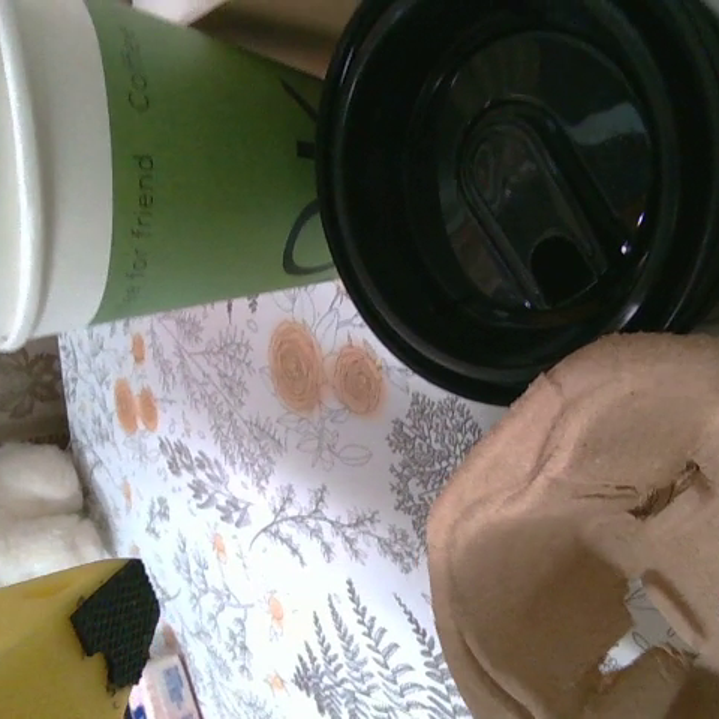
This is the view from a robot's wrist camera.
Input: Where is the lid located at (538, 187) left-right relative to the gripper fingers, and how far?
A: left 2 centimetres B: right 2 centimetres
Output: B
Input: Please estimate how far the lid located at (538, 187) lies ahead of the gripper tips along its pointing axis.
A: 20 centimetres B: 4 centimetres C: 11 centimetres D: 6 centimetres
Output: D
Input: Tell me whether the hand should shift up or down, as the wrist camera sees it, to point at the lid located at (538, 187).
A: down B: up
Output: B
